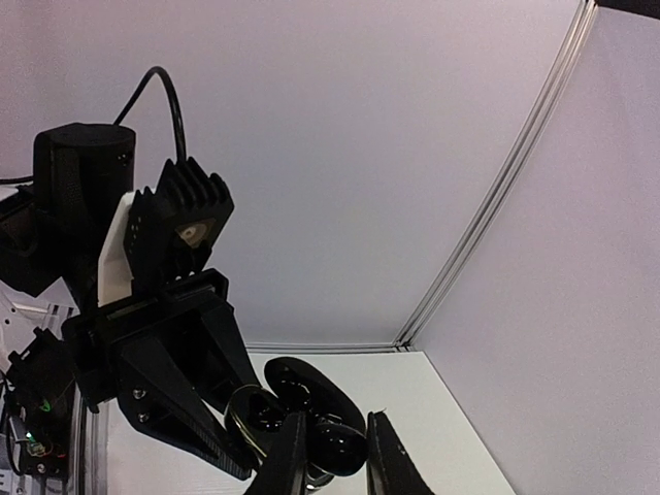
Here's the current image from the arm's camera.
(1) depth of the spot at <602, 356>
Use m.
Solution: Roughly 0.462 m.
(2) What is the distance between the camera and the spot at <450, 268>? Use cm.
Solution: It's about 78.8 cm away.
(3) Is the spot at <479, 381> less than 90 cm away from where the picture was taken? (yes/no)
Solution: yes
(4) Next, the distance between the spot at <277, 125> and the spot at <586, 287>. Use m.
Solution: About 0.590 m, straight-line.
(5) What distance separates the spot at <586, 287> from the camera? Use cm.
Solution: Depth: 51.5 cm.
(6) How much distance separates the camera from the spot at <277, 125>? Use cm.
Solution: It's 48.3 cm away.
